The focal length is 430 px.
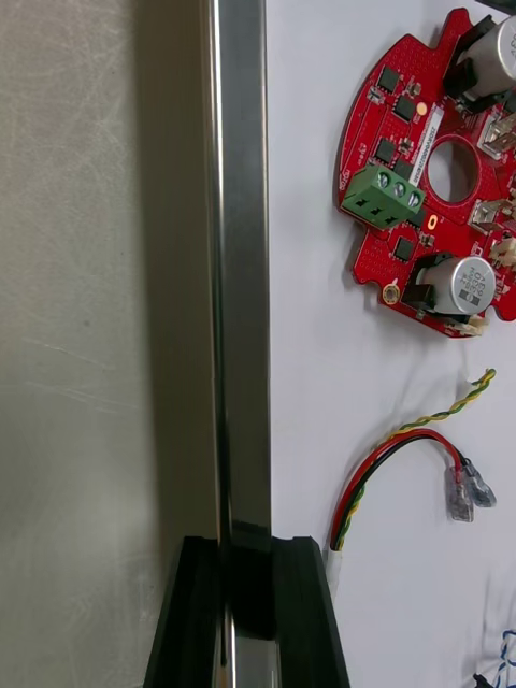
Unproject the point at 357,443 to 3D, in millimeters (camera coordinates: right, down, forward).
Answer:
(37, 34, 143)

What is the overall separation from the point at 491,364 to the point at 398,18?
4.87 inches

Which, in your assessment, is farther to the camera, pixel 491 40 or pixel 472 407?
pixel 472 407

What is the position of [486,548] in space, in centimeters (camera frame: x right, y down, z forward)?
(10.4, 9.0, 18.3)

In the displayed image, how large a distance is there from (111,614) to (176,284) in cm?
9.4

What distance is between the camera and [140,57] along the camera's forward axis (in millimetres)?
98

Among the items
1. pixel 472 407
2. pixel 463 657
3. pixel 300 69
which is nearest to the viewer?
pixel 300 69

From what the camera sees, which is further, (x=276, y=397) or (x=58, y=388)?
(x=276, y=397)

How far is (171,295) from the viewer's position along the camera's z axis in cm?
11.0

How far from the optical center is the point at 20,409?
9.9 centimetres

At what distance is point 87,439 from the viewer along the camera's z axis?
107 millimetres

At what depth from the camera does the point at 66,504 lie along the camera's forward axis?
0.107 metres

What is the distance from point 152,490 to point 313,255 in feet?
0.266

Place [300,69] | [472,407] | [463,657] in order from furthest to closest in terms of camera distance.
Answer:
1. [463,657]
2. [472,407]
3. [300,69]

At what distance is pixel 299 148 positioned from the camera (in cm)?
11.9

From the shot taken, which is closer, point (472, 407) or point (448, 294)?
point (448, 294)

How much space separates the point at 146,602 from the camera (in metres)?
0.121

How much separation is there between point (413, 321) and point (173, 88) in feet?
0.334

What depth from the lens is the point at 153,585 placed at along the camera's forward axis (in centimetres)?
12.1

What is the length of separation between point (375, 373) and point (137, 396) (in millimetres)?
78

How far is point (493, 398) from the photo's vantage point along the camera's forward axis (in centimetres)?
16.9

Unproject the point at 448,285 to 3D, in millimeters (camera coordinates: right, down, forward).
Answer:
(57, -17, 120)

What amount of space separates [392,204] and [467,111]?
4.6cm
